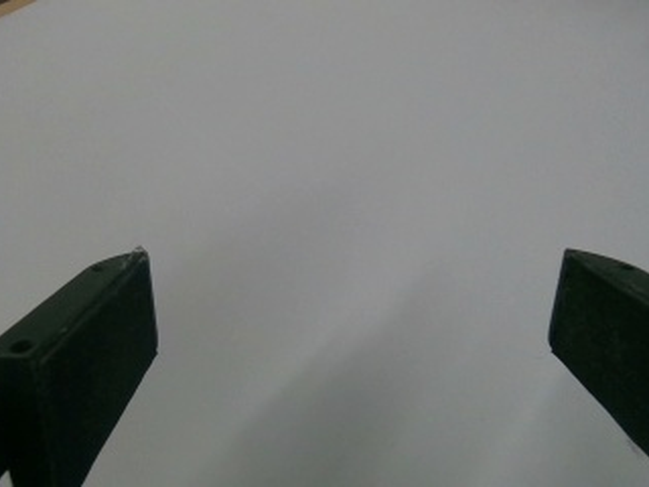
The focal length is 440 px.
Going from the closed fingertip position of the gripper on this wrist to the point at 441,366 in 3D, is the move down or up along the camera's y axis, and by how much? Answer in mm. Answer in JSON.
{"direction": "down", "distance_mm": 32}

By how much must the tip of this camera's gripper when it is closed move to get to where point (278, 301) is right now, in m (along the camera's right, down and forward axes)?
(-0.022, 0.014, 0.050)

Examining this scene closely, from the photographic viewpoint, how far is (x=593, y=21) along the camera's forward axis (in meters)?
0.247

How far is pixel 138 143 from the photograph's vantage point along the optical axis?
0.742ft

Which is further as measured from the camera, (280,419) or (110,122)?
(110,122)

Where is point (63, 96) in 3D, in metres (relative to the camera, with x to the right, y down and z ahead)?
(-0.159, -0.090, 0.260)

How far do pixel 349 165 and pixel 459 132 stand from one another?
0.175ft

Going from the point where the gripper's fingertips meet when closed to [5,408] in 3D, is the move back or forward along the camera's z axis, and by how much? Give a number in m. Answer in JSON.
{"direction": "back", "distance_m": 0.054}

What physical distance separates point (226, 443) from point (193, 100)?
0.184m

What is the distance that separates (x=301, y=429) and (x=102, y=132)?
0.628ft

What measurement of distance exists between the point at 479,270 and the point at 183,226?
12.2 cm

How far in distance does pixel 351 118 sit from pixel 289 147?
0.035 m

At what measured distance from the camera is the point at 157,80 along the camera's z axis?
259 millimetres

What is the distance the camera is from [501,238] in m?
0.171

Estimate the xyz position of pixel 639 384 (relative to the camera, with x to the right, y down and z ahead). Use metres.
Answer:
(0.049, 0.022, 0.070)

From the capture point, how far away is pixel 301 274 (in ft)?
0.556

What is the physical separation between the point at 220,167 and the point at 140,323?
0.131 metres

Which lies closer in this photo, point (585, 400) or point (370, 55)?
point (585, 400)

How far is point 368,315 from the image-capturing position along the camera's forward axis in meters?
0.157

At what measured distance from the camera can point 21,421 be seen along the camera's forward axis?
0.196 ft

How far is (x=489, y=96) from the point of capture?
8.63 inches

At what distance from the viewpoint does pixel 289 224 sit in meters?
0.185

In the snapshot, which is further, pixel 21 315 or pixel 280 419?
pixel 21 315

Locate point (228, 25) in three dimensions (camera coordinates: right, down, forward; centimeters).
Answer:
(-6.4, -14.5, 28.8)

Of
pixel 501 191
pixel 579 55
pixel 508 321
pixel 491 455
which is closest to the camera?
pixel 491 455

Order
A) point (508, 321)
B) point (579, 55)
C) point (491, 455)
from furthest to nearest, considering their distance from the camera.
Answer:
point (579, 55), point (508, 321), point (491, 455)

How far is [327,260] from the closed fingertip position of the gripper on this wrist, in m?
0.058
